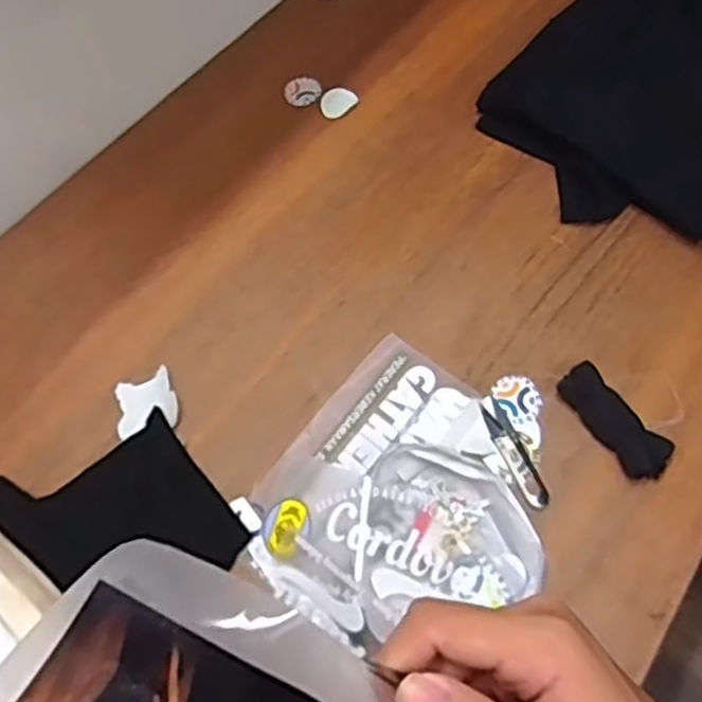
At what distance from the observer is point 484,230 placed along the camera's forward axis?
36.74 inches

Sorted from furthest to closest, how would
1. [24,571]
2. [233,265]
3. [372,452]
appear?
[233,265]
[372,452]
[24,571]

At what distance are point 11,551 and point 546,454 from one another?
1.650 ft

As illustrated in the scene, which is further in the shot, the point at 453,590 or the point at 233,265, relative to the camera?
the point at 233,265

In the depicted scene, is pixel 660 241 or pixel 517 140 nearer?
pixel 660 241

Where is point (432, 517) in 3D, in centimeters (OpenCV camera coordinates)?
(8.3, 15.4, 78.4)

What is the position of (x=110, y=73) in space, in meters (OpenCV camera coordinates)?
(-0.344, -0.403, 1.052)

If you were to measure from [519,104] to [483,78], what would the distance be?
0.319ft

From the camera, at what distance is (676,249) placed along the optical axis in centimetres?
88.5

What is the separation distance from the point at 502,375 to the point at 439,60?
499 millimetres

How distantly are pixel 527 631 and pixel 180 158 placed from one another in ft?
3.007

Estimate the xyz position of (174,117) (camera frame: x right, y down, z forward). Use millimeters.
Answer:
(-264, -356, 1103)

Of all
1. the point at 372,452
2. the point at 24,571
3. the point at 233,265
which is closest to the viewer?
the point at 24,571

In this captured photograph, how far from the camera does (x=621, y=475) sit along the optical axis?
2.612ft

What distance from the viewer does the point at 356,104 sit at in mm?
1052

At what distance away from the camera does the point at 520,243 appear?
927 mm

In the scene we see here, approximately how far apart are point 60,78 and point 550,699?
100.1 cm

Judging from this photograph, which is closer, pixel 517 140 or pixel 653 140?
pixel 653 140

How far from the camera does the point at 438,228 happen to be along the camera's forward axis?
946mm

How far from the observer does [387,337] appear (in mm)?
877

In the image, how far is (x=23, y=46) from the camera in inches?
37.54

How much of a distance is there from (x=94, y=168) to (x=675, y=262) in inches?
31.62

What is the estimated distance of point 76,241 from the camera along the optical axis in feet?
3.349
